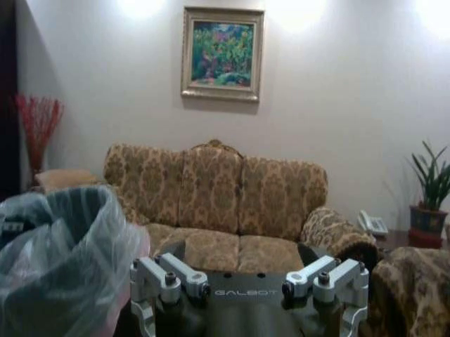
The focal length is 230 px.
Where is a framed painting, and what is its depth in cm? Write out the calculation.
Location: (222, 53)
Edges: (182, 51), (261, 56)
Size in the image = √((261 - 182)² + (56 - 51)²) = 79 px
True size ≈ 80.2 cm
Distance from the camera = focal length × true size / size in the image = 230 × 80.2 / 79 = 233.5 cm
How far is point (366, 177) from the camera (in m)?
2.263
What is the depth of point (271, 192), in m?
1.998
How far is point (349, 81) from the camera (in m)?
2.218
